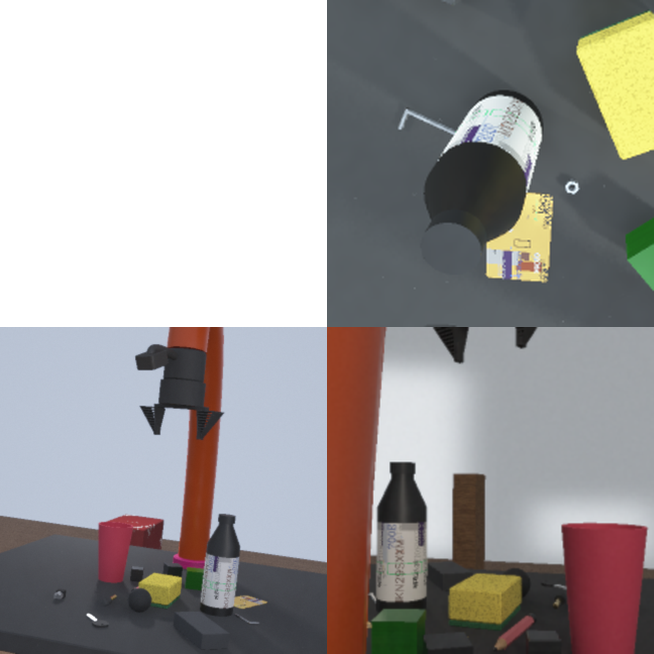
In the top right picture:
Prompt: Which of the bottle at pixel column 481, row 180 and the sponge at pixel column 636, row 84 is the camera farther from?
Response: The sponge is more distant.

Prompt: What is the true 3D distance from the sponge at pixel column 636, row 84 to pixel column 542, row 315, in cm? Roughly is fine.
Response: 24 cm

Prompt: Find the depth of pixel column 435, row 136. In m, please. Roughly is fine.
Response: 0.44 m, roughly.

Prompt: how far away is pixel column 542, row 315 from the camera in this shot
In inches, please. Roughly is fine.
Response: Estimated at 20 in.

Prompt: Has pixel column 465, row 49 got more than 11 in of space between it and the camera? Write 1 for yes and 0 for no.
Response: 1

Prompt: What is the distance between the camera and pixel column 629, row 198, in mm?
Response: 436 mm, roughly.

